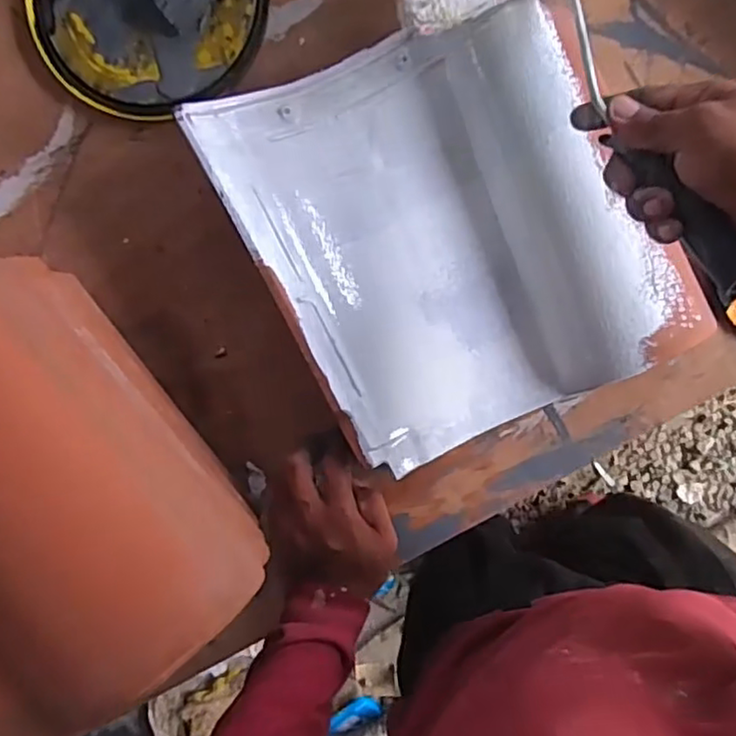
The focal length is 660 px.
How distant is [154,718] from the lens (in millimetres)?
1362

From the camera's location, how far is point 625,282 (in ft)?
1.59

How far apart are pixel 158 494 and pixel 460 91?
373 millimetres

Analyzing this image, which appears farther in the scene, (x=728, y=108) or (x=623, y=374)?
(x=623, y=374)

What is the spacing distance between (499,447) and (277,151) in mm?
298

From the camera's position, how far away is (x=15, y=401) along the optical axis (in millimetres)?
360

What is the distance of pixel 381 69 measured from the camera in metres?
0.53

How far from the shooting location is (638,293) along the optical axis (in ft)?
1.59

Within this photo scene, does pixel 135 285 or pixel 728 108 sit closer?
pixel 728 108

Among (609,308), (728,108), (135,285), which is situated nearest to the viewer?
(728,108)

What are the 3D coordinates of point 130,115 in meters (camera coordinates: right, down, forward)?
(-0.196, -0.209, 0.562)

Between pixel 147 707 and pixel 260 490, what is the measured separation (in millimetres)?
1040

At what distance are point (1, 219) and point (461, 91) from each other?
40.0 cm

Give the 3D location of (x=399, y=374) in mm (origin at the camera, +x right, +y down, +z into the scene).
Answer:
(26, 6, 532)

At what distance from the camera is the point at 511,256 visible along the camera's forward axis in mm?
528

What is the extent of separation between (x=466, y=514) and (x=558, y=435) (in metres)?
0.10

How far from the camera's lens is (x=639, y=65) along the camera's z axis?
0.54m

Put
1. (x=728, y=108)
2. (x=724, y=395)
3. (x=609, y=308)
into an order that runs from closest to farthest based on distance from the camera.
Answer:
(x=728, y=108) → (x=609, y=308) → (x=724, y=395)

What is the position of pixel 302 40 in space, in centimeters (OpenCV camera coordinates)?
(-5.3, -27.2, 55.9)

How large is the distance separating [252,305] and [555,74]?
0.30 meters

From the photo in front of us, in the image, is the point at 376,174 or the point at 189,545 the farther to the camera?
the point at 376,174

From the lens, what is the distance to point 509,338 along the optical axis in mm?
539

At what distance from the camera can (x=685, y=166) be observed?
0.36m
